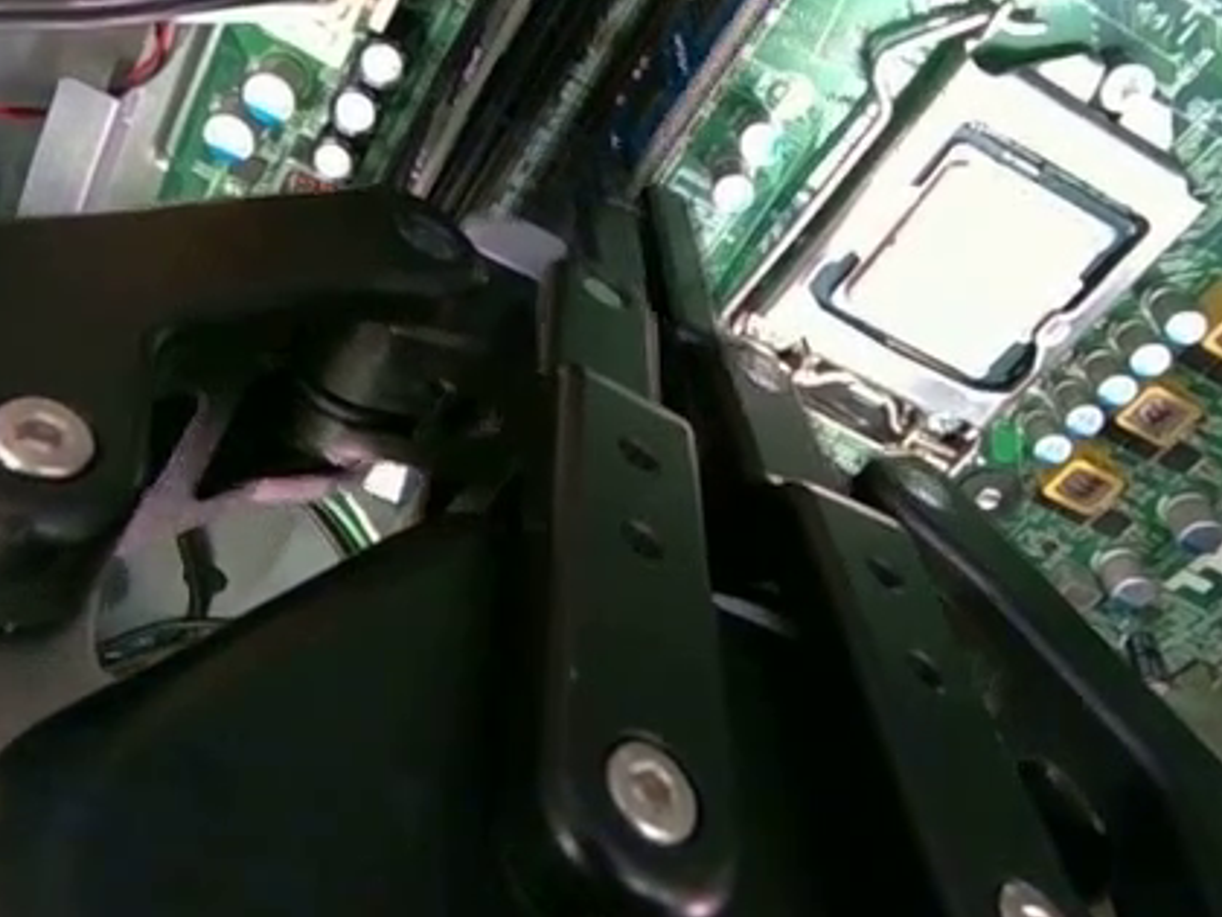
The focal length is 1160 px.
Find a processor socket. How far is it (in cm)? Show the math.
Position in the image: (999, 213)
Endpoints: (869, 383), (1088, 107)
Apparent size = √((1088 − 869)² + (383 − 107)²) = 352 px
Physical size ≈ 5.5 cm
Distance from the camera = focal length × physical size ÷ apparent size = 1160 × 5.5 ÷ 352 = 18.1 cm
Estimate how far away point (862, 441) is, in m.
0.20
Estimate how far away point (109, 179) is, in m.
0.20
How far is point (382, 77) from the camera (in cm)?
16.4
